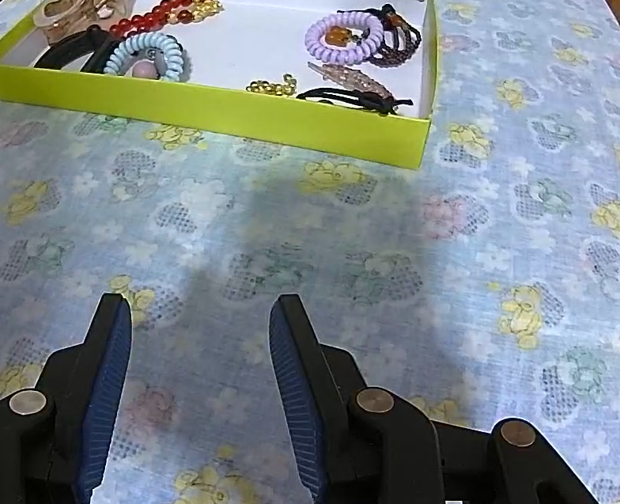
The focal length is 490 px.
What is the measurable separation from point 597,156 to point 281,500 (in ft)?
0.823

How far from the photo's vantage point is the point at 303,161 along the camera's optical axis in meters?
0.244

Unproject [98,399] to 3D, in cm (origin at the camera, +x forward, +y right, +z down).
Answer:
(8.2, -3.8, 2.9)

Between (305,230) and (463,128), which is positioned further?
(463,128)

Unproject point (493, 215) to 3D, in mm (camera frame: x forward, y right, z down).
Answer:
(230, 92, -15)

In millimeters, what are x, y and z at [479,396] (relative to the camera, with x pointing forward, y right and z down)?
(180, 69, 57)

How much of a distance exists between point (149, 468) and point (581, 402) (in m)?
0.174

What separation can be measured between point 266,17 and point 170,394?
0.266 m

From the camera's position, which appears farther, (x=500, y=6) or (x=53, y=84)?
(x=500, y=6)

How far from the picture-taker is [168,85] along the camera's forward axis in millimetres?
229

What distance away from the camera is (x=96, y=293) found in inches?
7.67

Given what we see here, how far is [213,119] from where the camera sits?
0.245 meters

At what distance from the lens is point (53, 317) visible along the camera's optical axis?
0.188 meters

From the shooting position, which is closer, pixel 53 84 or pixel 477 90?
pixel 53 84

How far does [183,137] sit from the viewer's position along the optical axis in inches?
9.89

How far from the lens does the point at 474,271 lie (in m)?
0.212

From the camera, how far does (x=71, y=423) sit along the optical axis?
0.072 m

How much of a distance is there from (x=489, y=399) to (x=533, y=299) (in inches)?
2.05

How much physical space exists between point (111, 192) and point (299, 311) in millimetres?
157

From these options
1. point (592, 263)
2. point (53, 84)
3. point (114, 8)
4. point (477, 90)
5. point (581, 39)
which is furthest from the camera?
point (581, 39)

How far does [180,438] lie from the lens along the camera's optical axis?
166 mm

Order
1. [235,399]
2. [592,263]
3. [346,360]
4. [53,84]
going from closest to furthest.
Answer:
[346,360] < [235,399] < [592,263] < [53,84]

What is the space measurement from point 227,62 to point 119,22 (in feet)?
0.320
